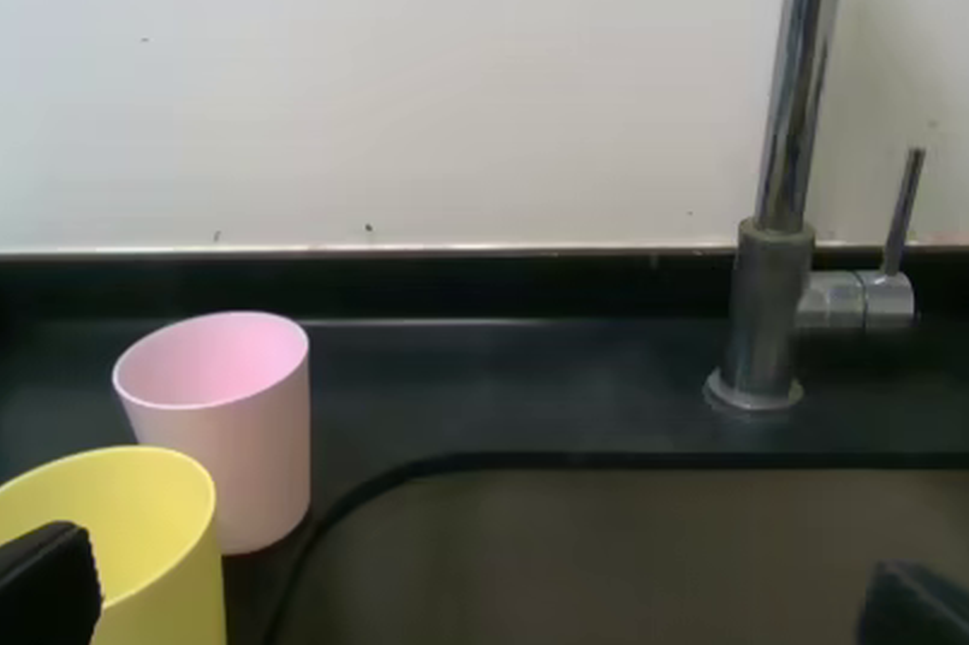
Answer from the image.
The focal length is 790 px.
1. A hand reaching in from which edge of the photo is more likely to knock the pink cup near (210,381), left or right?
left
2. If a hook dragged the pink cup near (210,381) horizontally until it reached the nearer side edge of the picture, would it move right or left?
left
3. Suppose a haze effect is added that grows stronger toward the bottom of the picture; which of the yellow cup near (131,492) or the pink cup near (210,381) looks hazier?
the yellow cup
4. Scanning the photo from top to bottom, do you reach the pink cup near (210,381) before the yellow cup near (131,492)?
yes
